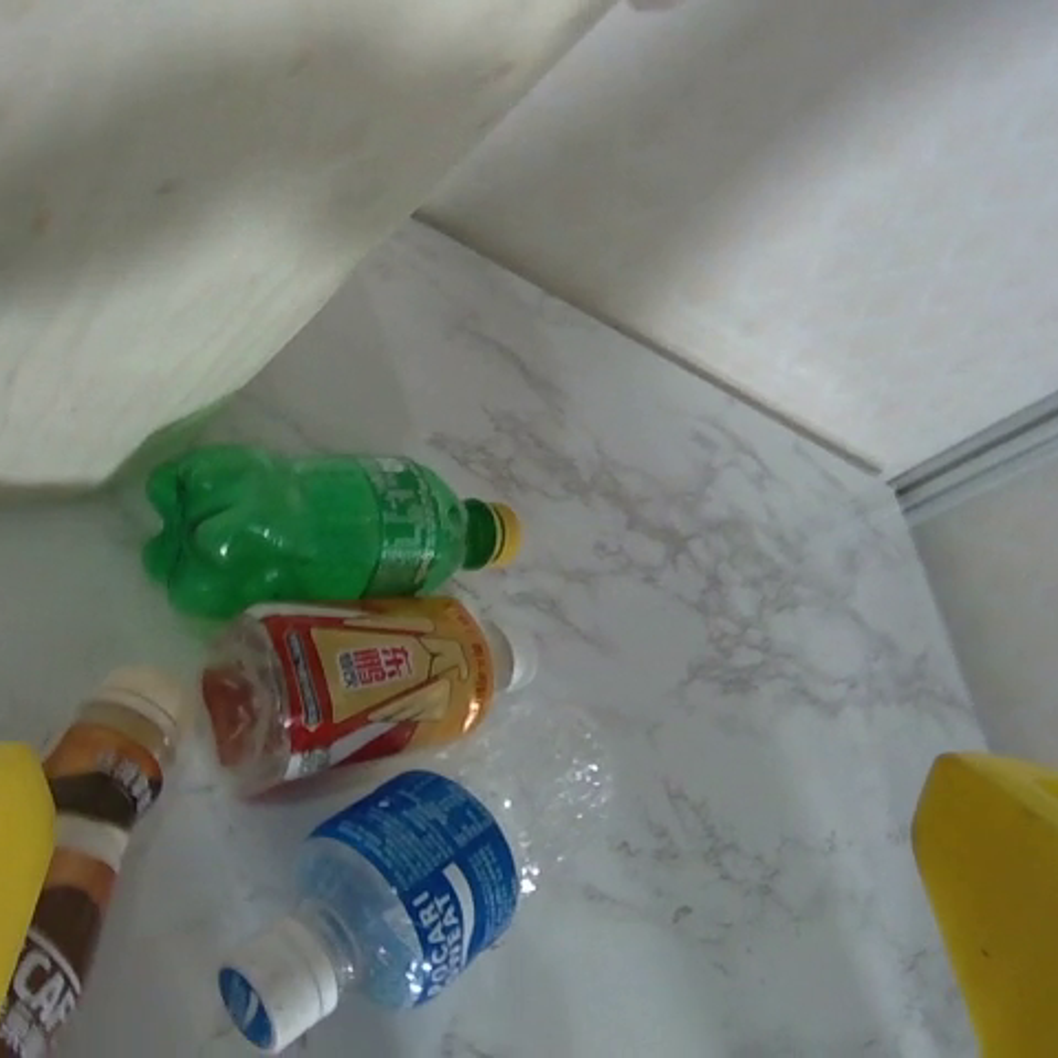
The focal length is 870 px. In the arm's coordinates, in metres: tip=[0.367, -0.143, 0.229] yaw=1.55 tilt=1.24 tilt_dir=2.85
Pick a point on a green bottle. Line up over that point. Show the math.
Green bottle: pixel (322, 530)
Going straight down, the gripper lands at: (55, 969)
Gap right in the image ≈ 0.049 m
Gap up in the image ≈ 0.145 m
Image right, in the arm's axes = (cos(yaw), sin(yaw)) = (cos(1.55), sin(1.55)) = (0.021, 1.000)
Image up, in the arm's axes = (-sin(yaw), cos(yaw)) = (-1.000, 0.021)
Move = gap right × image right + gap up × image up = 0.049 × (0.021, 1.000) + 0.145 × (-1.000, 0.021) = (-0.144, 0.052) m
New position = tip + move = (0.367, -0.143) + (-0.144, 0.052) = (0.223, -0.091) m
Distance to move = √((-0.144)² + 0.052²) = 0.153 m
Lined up before the move (within 0.02 m)? 0.153 ≥ 0.02, so no
